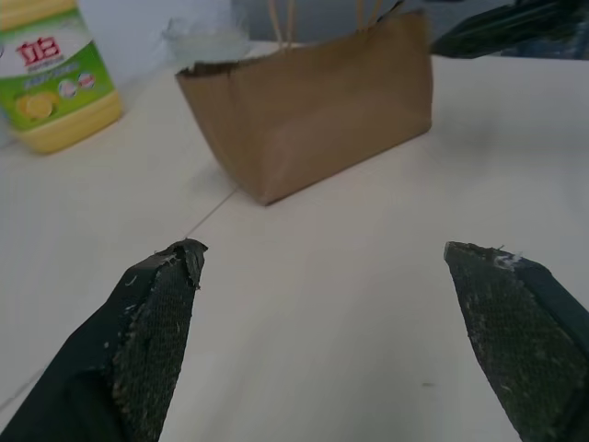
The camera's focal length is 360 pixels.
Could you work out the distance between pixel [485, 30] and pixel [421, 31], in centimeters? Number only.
10.1
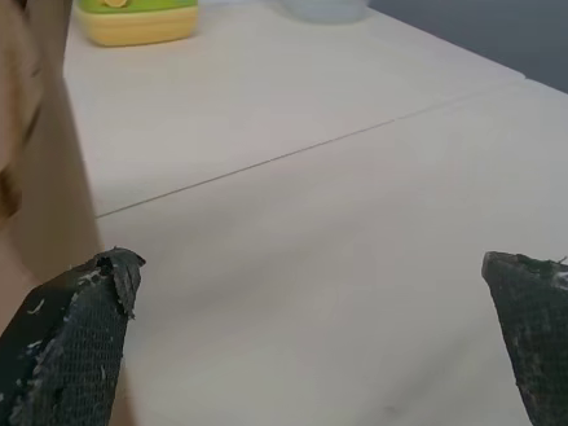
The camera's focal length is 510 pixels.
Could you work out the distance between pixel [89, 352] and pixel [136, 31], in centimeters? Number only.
57.5
